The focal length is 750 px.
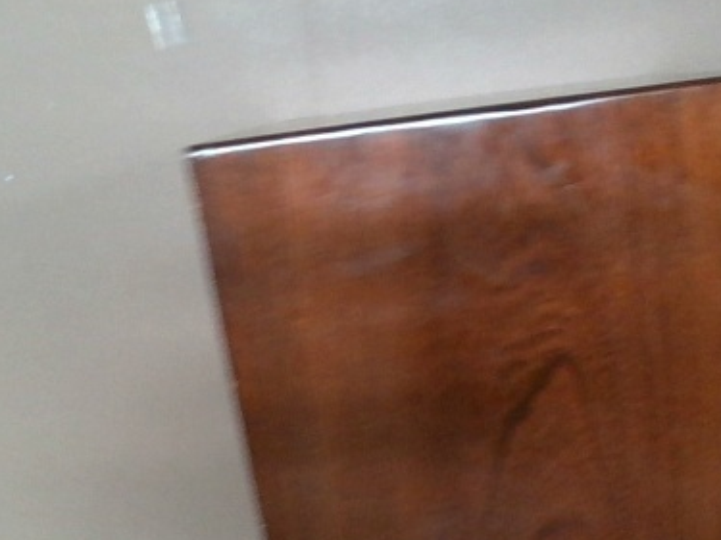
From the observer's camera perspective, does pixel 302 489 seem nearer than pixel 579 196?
No

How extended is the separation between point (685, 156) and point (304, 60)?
286 millimetres

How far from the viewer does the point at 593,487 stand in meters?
0.356

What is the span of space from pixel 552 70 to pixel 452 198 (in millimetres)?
230

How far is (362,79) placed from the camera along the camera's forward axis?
0.523 meters

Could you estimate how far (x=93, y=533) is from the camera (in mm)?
621

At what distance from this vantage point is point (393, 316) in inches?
13.48

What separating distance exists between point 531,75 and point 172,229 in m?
0.278

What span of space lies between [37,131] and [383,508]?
37.4 cm

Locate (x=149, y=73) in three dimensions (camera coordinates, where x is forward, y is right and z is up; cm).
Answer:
(53.1, -14.7, 13.6)

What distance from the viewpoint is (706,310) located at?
33.2 centimetres

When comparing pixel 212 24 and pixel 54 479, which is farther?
pixel 54 479

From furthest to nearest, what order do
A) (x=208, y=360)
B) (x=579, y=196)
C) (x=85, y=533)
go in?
(x=85, y=533)
(x=208, y=360)
(x=579, y=196)

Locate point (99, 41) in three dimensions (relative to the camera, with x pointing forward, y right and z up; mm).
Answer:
(528, -181, 157)

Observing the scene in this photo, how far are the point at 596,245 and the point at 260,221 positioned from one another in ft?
0.490

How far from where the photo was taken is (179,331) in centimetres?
57.4

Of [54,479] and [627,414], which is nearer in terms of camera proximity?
[627,414]

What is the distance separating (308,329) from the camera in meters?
0.347

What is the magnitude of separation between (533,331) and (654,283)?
2.25 inches

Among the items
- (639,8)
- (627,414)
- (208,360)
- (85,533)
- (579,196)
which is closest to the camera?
(579,196)

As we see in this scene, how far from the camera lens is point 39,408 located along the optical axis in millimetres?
597

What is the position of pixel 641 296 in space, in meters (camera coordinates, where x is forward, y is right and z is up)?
(0.333, 0.126, -0.012)

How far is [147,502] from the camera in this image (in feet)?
2.005
